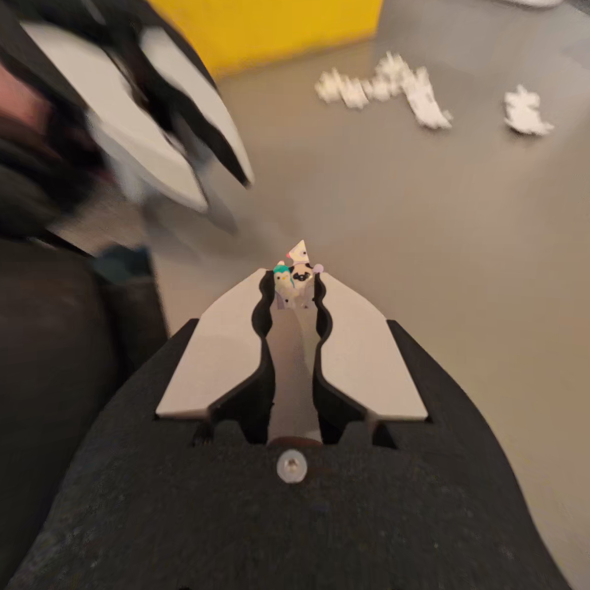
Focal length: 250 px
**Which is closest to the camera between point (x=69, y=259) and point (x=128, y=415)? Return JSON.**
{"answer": "point (x=128, y=415)"}

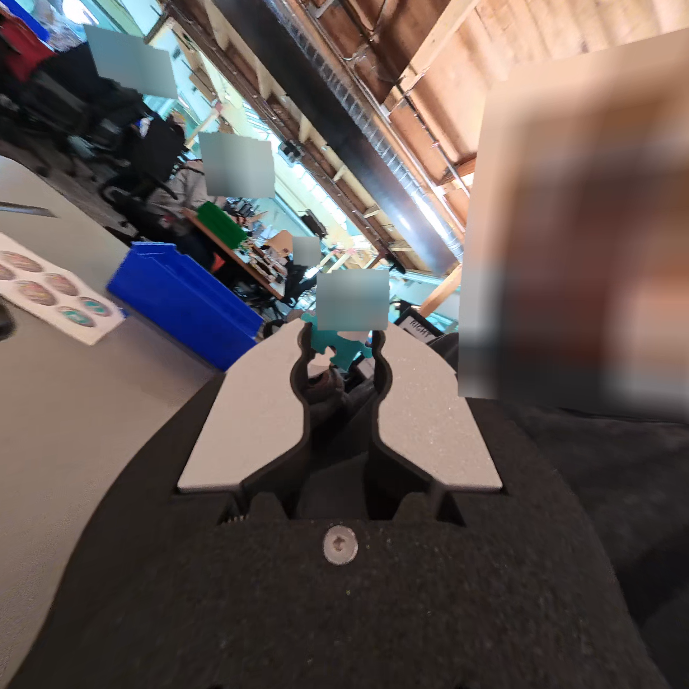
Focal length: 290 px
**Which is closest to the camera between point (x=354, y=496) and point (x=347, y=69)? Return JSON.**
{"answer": "point (x=354, y=496)"}

